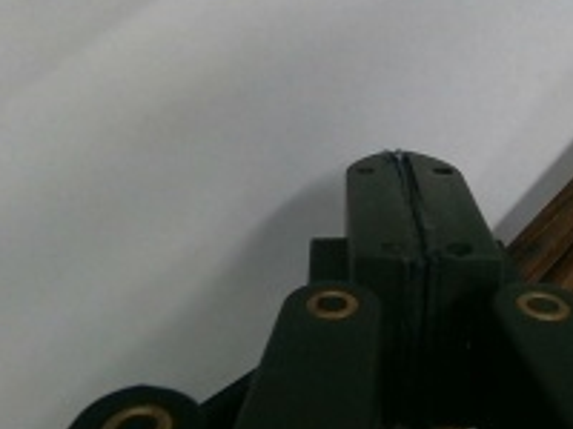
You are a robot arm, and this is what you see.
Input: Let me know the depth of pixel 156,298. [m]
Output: 0.116
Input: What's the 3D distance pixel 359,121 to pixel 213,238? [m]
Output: 0.036
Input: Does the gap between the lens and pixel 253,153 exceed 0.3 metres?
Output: No
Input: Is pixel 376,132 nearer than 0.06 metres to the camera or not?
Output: No
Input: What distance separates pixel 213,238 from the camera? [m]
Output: 0.118
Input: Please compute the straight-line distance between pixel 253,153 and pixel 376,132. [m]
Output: 0.024
